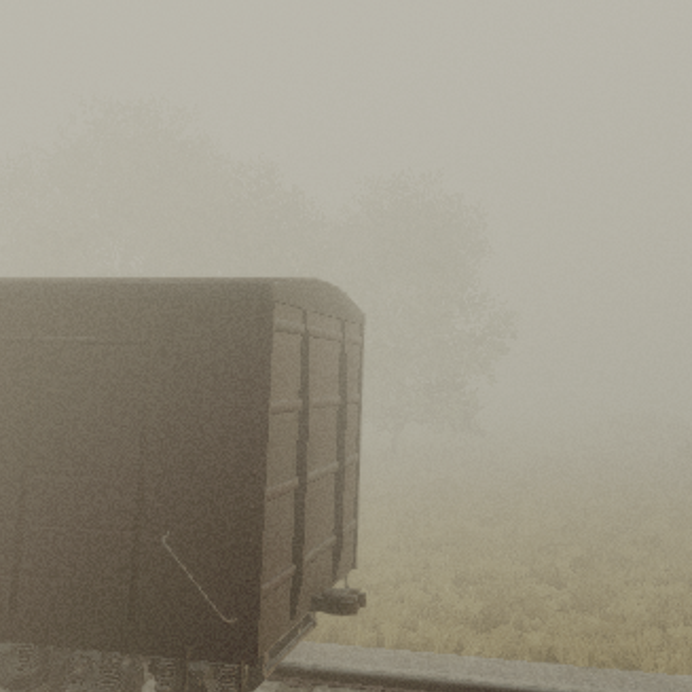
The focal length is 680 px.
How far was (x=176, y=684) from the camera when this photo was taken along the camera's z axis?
7.68 m

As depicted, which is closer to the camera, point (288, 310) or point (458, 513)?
point (288, 310)

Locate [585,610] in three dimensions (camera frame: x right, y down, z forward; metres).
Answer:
(4.62, 5.02, 12.79)

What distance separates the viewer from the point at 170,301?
7.33m

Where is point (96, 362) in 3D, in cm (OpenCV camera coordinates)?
(-254, 15, 755)

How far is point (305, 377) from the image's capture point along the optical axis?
7857mm

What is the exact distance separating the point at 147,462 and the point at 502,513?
16313 mm

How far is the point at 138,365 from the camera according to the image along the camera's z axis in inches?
291

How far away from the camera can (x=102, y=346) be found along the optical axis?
754 cm

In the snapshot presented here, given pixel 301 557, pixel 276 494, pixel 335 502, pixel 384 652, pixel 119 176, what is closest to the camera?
pixel 276 494

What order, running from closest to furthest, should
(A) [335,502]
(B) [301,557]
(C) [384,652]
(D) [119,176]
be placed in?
(B) [301,557] < (A) [335,502] < (C) [384,652] < (D) [119,176]

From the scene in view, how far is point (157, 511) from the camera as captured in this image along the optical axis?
7251 millimetres

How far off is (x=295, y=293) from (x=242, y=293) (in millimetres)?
688

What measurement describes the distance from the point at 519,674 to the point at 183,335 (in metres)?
6.56

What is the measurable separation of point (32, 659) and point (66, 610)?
142cm

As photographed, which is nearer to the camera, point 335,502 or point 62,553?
point 62,553

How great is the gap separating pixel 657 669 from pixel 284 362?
7.33m

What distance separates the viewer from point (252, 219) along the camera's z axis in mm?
29871

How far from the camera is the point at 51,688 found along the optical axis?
818cm

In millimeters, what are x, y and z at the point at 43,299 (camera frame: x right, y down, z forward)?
(-3155, -529, 7721)

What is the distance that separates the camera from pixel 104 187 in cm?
3207

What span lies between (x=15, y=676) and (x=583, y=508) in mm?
16868
